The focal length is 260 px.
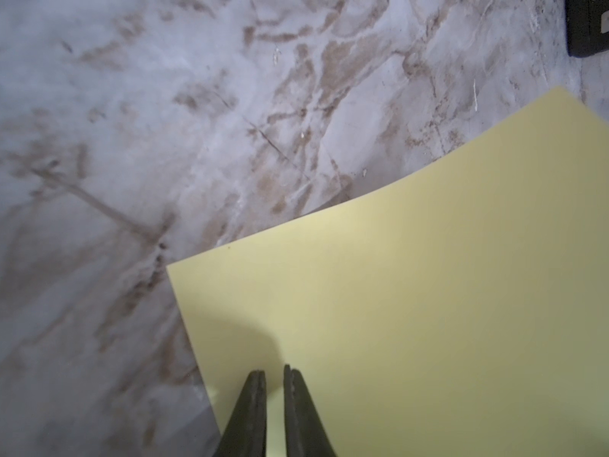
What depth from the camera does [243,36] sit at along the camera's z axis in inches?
3.49

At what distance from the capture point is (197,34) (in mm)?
80

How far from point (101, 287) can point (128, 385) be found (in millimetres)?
29

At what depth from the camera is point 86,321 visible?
64 millimetres

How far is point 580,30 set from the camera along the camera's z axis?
0.833 ft

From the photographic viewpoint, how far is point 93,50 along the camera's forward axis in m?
0.065

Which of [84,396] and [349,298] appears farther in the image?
[349,298]

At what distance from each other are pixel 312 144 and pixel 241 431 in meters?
0.093

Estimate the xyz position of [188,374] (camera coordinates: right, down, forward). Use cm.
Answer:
(-3.9, 4.5, 8.0)

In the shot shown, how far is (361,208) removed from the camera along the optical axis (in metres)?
0.122

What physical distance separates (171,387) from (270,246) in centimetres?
5.4

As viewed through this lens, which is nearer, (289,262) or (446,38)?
(289,262)

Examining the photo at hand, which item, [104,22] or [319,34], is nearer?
[104,22]

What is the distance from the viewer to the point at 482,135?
179 mm

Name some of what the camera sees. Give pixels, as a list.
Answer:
- sheet (429, 297)

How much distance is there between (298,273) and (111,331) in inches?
2.53

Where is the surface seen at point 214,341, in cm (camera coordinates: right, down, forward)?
(-3.1, 3.7, 8.4)

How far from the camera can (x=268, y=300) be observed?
95 millimetres
